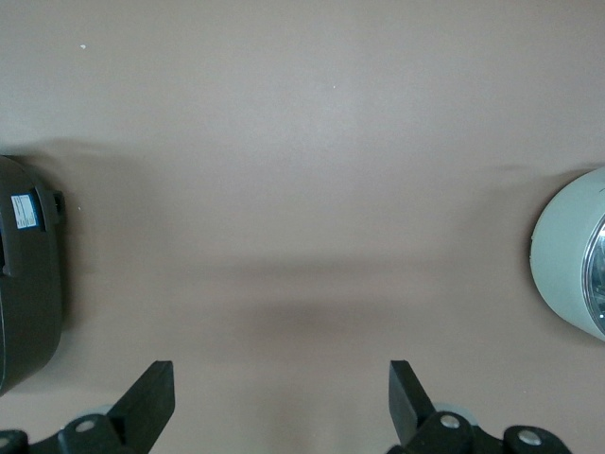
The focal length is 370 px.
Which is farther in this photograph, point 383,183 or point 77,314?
point 77,314

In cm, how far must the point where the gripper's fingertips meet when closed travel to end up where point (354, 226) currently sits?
41.1

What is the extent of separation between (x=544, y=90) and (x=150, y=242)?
63.0 cm

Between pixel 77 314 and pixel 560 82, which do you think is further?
pixel 77 314

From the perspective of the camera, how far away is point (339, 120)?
1.764ft

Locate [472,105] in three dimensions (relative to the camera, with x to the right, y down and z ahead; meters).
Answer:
(0.240, -0.181, 0.525)

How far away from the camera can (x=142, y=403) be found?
0.12 metres

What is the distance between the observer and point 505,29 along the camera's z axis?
1.665ft

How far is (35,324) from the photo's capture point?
0.51 metres

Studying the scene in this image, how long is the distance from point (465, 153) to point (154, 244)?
19.55 inches

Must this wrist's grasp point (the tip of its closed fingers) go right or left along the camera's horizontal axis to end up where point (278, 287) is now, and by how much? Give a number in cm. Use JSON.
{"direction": "left", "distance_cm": 3.3}

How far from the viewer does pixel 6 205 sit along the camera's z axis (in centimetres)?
45.0

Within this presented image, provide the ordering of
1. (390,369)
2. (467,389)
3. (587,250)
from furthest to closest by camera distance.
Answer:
1. (467,389)
2. (587,250)
3. (390,369)

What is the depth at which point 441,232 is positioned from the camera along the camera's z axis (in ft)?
1.82

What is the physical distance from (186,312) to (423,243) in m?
0.39

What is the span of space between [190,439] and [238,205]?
41.9 cm

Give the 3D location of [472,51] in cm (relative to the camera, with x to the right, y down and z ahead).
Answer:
(23.6, -25.4, 51.4)

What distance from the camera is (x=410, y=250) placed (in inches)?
22.14

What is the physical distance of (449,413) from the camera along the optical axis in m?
0.11

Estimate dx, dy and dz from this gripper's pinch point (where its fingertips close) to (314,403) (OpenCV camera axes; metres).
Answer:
(0.025, 0.226, 0.446)

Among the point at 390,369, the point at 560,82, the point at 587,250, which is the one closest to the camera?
the point at 390,369

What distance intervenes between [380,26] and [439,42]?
86mm

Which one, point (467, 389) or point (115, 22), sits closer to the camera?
point (115, 22)

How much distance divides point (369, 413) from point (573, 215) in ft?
1.40

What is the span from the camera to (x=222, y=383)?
0.61m

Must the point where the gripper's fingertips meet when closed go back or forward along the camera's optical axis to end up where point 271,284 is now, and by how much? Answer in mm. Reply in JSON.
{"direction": "forward", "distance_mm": 417}

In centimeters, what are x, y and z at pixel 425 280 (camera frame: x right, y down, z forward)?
(18.7, 7.7, 56.8)
